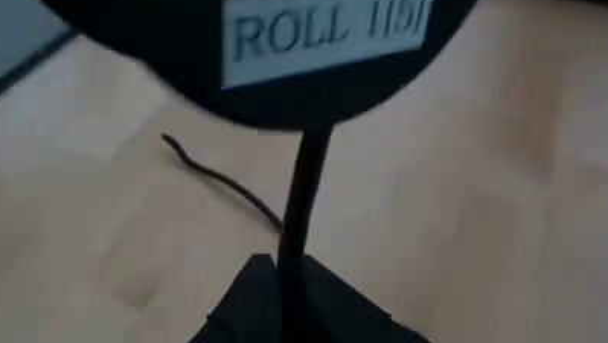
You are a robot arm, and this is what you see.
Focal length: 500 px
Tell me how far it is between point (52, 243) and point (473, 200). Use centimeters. Around 24.0 cm, point to point.
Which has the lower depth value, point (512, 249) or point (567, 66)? Looks like point (512, 249).
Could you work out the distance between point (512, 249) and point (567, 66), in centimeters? The distance is about 19.2 cm.
